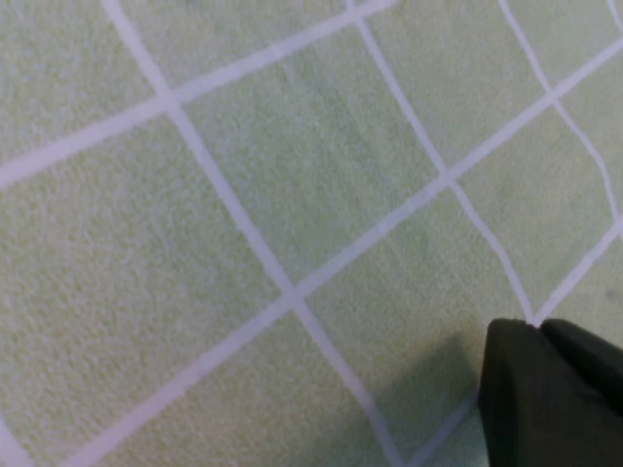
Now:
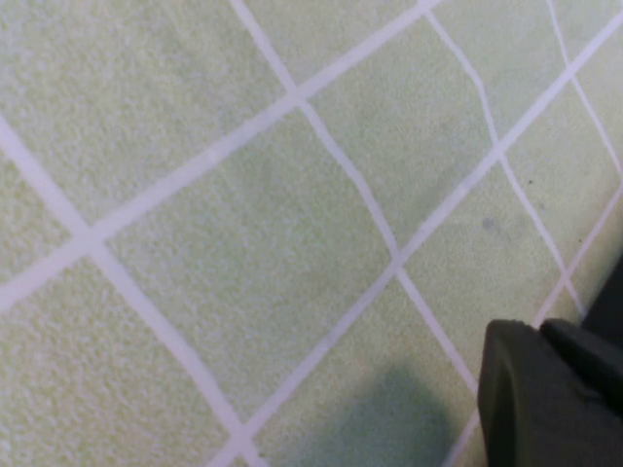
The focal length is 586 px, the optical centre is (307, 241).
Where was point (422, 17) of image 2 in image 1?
[551, 106]
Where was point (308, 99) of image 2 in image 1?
[456, 180]
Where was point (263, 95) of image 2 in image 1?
[421, 177]
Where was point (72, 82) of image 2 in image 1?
[283, 169]
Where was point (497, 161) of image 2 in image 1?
[618, 236]
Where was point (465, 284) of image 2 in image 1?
hidden
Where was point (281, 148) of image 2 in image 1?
[436, 222]
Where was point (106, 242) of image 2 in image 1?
[304, 300]
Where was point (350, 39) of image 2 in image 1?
[491, 127]
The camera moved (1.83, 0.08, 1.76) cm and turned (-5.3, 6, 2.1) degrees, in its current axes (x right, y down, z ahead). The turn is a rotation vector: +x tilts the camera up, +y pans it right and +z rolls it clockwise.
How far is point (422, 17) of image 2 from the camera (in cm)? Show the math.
In image 1: (551, 106)
Lens distortion: small
Corrected for the turn = (551, 106) rotated by (5.3, -6, -2.1) degrees = (481, 46)
Shift in x = 481 - 422 = 59 px
Pixels from centre = 481 - 307 = 174 px
Depth = (focal length · move right - pixels from centre · move ahead) / shift = (586 · 1.83 - 174 · 1.76) / 59 = (1072.38 - 306.24) / 59 = 766.14 / 59 = 13.0 cm
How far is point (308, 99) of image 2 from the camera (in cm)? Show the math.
In image 1: (456, 180)
Lens distortion: small
Corrected for the turn = (456, 180) rotated by (5.3, -6, -2.1) degrees = (390, 122)
Shift in x = 390 - 308 = 82 px
Pixels from centre = 390 - 307 = 83 px
Depth = (focal length · move right - pixels from centre · move ahead) / shift = (586 · 1.83 - 83 · 1.76) / 82 = (1072.38 - 146.08) / 82 = 926.3 / 82 = 11.3 cm
